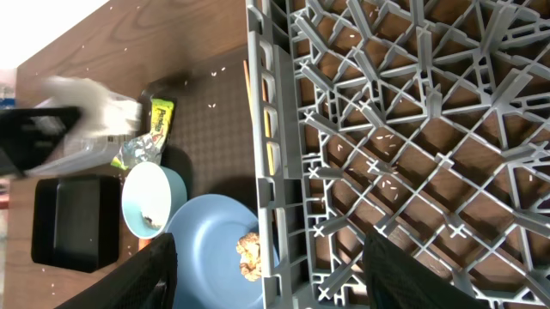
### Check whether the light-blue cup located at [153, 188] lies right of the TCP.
No.

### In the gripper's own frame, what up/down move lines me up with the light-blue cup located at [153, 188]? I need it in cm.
down 17.8

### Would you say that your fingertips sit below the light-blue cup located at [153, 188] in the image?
Yes.

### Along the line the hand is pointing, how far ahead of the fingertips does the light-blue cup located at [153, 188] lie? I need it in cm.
32.8

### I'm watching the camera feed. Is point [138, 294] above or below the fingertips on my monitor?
Below.

